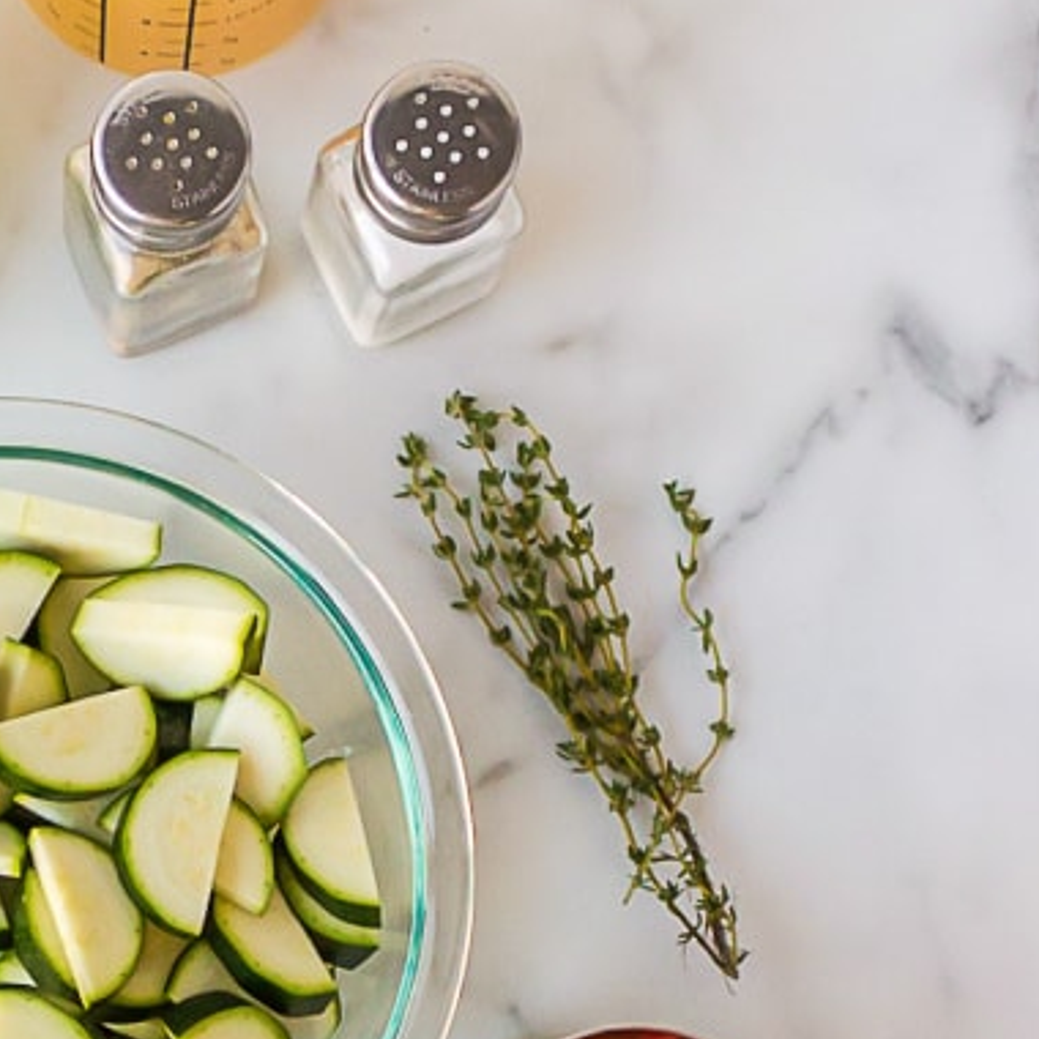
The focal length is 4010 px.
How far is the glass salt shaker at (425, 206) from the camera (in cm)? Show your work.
Opposite edges: (407, 68), (407, 338)
Real span ≈ 6.0 cm
Span in pixels = 338 - 68 = 270 px
Depth = focal length × real span / span in pixels = 4010 × 6.0 / 270 = 89.1 cm
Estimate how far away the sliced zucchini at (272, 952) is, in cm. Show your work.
Opposite edges: (216, 894), (302, 1018)
Real span ≈ 3.3 cm
Span in pixels = √((302 - 216)² + (1018 - 894)²) = 151 px
Depth = focal length × real span / span in pixels = 4010 × 3.3 / 151 = 87.6 cm
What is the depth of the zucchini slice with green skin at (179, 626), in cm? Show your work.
Opposite edges: (70, 632), (265, 631)
Real span ≈ 4.2 cm
Span in pixels = √((265 - 70)² + (632 - 631)²) = 195 px
Depth = focal length × real span / span in pixels = 4010 × 4.2 / 195 = 86.4 cm
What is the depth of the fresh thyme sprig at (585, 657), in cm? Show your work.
Opposite edges: (411, 431), (741, 969)
Real span ≈ 14.6 cm
Span in pixels = √((741 - 411)² + (969 - 431)²) = 631 px
Depth = focal length × real span / span in pixels = 4010 × 14.6 / 631 = 92.8 cm
